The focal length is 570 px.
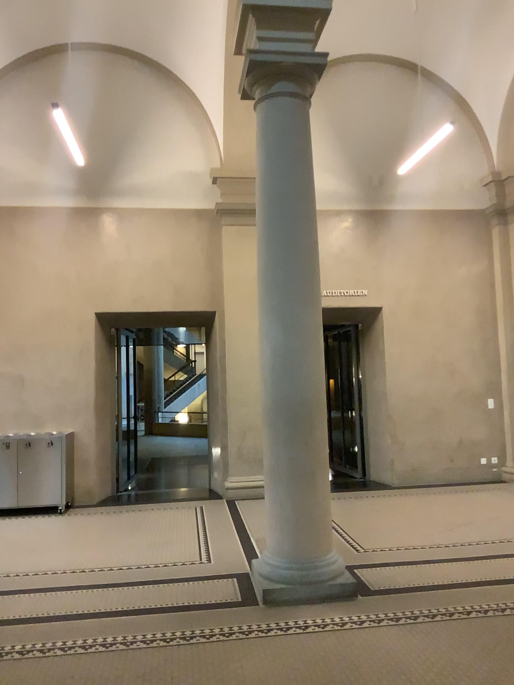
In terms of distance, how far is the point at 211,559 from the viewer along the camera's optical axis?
4992 millimetres

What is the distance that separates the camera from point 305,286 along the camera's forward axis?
4.47 meters

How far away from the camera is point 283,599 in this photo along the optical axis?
13.4 ft

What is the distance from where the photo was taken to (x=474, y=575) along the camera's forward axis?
14.6 ft

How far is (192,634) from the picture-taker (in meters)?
3.61

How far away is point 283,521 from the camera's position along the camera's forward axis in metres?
4.36

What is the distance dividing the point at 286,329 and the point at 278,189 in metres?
1.13

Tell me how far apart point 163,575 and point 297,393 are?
6.09ft

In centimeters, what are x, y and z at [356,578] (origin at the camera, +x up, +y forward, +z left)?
(-192, 448, -79)

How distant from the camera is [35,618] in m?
3.81

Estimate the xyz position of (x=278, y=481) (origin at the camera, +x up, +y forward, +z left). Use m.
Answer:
(-1.14, 4.42, -0.18)

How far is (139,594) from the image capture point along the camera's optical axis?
13.9 feet

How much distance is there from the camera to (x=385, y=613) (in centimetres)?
380

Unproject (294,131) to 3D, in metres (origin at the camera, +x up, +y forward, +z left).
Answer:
(1.66, 4.64, -0.32)
